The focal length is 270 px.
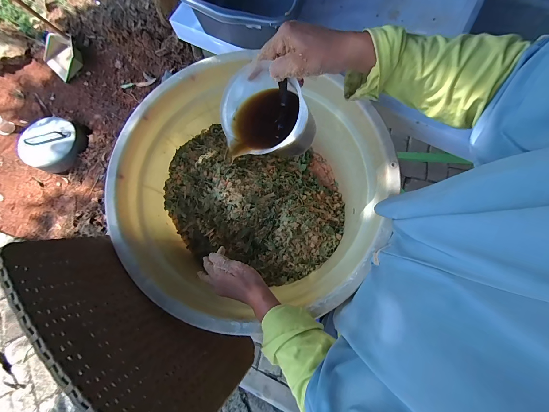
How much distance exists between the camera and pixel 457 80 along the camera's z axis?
0.301 metres

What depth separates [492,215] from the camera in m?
0.214

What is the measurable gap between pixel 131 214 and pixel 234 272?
25.5 centimetres

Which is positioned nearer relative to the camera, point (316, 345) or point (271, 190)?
point (316, 345)

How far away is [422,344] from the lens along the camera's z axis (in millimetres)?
226

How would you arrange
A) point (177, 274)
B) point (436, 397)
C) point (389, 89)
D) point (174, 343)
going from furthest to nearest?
point (177, 274) > point (174, 343) > point (389, 89) > point (436, 397)

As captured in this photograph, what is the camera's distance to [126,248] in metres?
0.483

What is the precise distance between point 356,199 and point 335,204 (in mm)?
88

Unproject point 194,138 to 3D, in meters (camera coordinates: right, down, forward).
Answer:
(-0.203, -0.172, 0.675)

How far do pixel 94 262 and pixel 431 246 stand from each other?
48.6cm

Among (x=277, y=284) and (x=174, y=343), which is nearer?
(x=174, y=343)

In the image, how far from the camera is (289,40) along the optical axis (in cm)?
30.1

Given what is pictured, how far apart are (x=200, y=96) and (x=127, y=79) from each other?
1.369 meters

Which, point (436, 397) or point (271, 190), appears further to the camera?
point (271, 190)

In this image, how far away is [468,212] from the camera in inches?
9.41

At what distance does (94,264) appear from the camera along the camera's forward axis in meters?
0.431

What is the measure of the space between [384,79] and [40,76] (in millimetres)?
2133

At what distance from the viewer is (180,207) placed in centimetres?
64.0

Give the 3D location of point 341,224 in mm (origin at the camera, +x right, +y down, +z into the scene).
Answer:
(163, 46, 649)

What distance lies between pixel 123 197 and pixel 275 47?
40.5cm

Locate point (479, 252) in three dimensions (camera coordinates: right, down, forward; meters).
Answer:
(0.166, 0.037, 0.215)

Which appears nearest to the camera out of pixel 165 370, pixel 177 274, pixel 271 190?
pixel 165 370

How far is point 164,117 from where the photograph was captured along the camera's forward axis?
22.46 inches
